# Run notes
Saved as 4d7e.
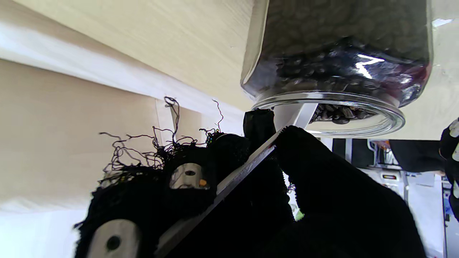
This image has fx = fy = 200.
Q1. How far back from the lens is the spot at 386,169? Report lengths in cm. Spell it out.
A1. one hundred ninety-six centimetres

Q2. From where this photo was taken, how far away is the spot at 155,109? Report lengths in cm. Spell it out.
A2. forty-two centimetres

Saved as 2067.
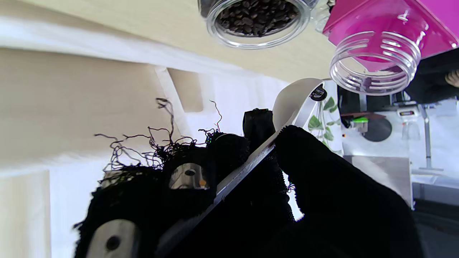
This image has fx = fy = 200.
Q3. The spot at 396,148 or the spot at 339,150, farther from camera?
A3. the spot at 396,148

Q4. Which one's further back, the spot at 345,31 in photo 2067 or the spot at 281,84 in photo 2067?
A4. the spot at 281,84 in photo 2067

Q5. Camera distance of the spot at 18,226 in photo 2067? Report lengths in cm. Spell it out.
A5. twenty-nine centimetres

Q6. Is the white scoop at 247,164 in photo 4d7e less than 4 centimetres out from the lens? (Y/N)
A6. N

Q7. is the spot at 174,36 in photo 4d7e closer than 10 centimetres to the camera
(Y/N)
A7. N

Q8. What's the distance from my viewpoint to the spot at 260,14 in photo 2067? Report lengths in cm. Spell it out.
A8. twenty centimetres

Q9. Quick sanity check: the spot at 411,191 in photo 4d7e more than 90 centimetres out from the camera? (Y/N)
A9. Y

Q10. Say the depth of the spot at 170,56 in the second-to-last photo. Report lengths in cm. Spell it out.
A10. thirty-seven centimetres

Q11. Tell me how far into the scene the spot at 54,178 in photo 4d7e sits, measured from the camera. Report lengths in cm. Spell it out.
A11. twenty-nine centimetres

